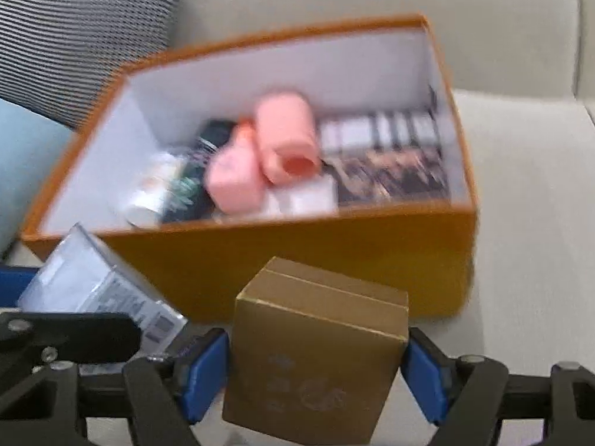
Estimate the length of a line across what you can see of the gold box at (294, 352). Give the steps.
True span ≈ 5.1 cm
Opposite edges: (230, 335), (394, 379)
Span in pixels = √((394 − 230)² + (379 − 335)²) = 170 px
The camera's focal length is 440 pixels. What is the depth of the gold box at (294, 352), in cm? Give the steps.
Depth = focal length × true span / span in pixels = 440 × 5.1 / 170 = 13.2 cm
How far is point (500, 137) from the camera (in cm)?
41.5
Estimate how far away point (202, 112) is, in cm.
42.2
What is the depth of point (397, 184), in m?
0.346
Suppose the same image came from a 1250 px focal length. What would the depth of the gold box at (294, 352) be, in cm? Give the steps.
Depth = focal length × true span / span in pixels = 1250 × 5.1 / 170 = 37.5 cm
